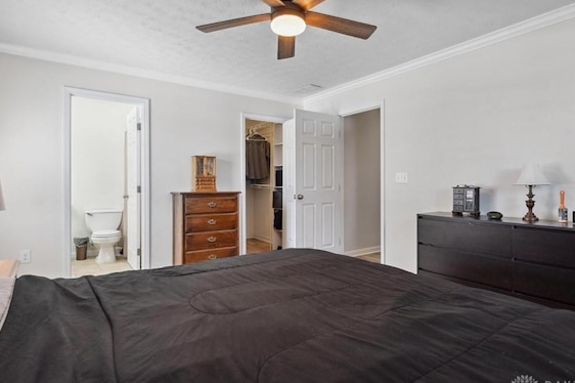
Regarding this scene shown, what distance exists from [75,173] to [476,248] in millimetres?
5482

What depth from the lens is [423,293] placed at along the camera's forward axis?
124 centimetres

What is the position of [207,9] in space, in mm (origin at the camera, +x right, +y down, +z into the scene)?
(-616, -1401, 2387)

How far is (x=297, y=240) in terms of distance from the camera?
4.12 metres

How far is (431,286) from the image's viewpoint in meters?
1.33

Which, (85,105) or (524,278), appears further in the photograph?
(85,105)

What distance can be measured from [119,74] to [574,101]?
4.38 metres

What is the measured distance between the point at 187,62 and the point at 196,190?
4.87 ft

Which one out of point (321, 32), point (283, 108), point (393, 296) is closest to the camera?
point (393, 296)

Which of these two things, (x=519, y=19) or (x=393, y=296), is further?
(x=519, y=19)

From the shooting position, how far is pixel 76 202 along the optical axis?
500cm

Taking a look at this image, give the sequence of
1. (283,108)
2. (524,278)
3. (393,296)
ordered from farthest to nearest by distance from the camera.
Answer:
(283,108) → (524,278) → (393,296)

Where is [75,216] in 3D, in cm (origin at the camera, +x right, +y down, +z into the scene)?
(-334, 39, 501)

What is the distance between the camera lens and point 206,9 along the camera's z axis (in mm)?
2387

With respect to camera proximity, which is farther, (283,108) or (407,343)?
(283,108)

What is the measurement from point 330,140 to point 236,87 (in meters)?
1.52

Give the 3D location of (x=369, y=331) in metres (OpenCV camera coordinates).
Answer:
(0.24, 0.41, 0.92)

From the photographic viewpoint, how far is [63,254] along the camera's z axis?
3.31 m

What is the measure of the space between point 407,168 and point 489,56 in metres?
1.33

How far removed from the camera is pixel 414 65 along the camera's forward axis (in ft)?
11.3

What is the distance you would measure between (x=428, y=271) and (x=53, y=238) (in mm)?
3737

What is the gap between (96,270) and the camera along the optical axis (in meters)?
4.23

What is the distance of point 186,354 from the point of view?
0.79 m
